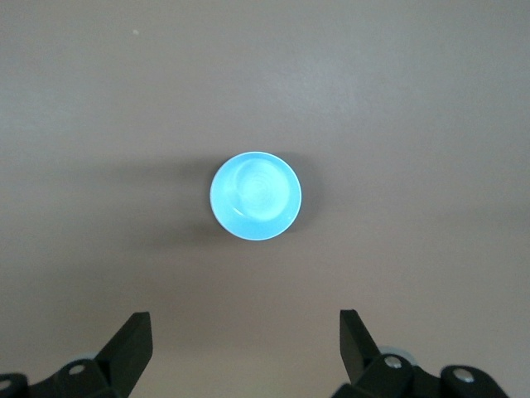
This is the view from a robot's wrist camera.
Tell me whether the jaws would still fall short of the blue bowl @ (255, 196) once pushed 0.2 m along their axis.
Yes
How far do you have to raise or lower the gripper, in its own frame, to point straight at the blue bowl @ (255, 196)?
Up by 0.030 m
